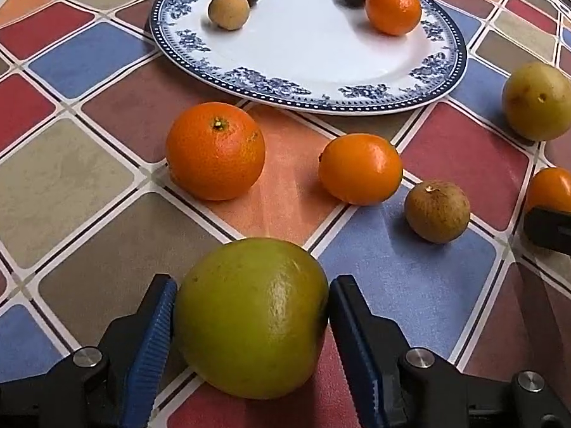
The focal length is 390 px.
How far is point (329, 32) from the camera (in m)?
0.244
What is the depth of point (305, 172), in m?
0.177
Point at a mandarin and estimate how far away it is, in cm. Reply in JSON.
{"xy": [392, 8], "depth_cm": 22.8}
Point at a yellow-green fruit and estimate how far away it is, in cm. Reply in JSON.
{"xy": [539, 101], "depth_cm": 16.8}
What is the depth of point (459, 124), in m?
0.202
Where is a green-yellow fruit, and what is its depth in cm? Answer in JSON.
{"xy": [252, 316], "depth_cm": 9.5}
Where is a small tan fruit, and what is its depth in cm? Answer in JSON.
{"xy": [229, 11], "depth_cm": 22.7}
